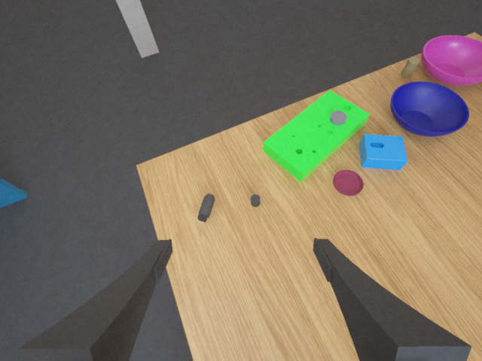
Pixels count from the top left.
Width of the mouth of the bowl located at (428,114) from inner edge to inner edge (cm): 12
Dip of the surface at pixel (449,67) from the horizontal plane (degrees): 2
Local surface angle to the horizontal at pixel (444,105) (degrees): 51
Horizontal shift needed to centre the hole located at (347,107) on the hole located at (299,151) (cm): 14
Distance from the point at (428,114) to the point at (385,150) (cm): 15
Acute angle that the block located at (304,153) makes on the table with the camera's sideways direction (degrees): 42
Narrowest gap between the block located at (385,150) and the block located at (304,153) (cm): 2
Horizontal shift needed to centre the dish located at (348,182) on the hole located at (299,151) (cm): 10
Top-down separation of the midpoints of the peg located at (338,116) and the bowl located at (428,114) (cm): 16
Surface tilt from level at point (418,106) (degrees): 41
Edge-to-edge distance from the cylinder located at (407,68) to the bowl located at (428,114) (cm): 7
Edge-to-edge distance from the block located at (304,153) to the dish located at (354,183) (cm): 3
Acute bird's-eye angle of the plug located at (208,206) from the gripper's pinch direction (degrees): 75
